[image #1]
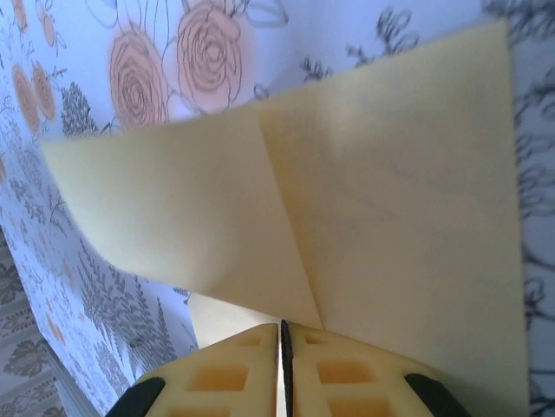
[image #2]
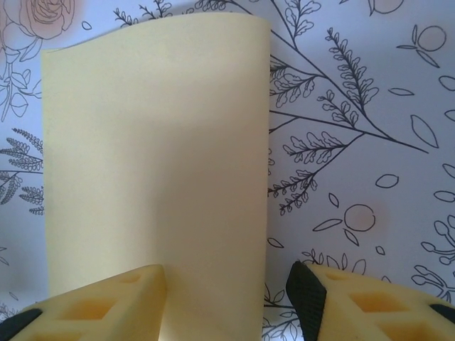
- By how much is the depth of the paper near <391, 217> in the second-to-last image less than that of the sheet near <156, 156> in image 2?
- 3.6 centimeters
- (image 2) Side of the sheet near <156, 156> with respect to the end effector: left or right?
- left
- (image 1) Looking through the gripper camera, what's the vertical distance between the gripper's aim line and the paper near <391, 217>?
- up by 4.4 centimeters
